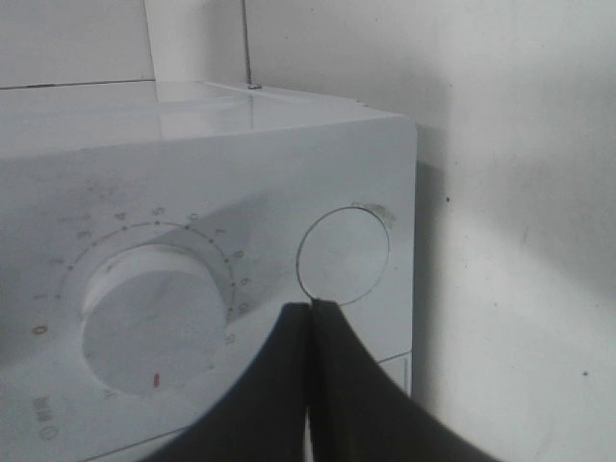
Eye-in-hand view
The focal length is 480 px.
1. What's the front-to-back distance from the round button @ (344,255) to pixel (168,61), relative to the camera (m)?
0.554 m
2. quick check: pixel (87,158) or pixel (500,46) closer to cam?
pixel (87,158)
3. What's the range from the camera to pixel (506,64) (m)?
0.145 m
